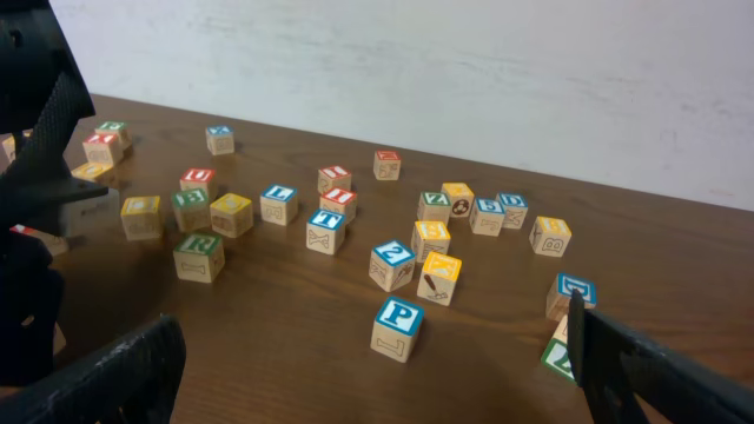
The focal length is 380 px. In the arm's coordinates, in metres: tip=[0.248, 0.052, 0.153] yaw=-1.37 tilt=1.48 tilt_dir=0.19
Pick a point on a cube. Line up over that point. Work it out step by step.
Cube: at (398, 318)
Where the gripper would land: below the picture
Error right in the picture ≈ 0.029 m
Error up in the picture ≈ 0.135 m
Picture right, in the arm's axes = (cos(yaw), sin(yaw)) = (cos(-1.37), sin(-1.37)) = (0.199, -0.980)
Picture up, in the arm's axes = (-sin(yaw), cos(yaw)) = (0.980, 0.199)
Move = error right × picture right + error up × picture up = 0.029 × (0.199, -0.980) + 0.135 × (0.980, 0.199) = (0.138, -0.002) m
Target = tip + move = (0.248, 0.052) + (0.138, -0.002) = (0.386, 0.050) m
Distance to move = √(0.138² + (-0.002)²) = 0.138 m
Lined up already (within 0.02 m)? 0.138 ≥ 0.02, so no
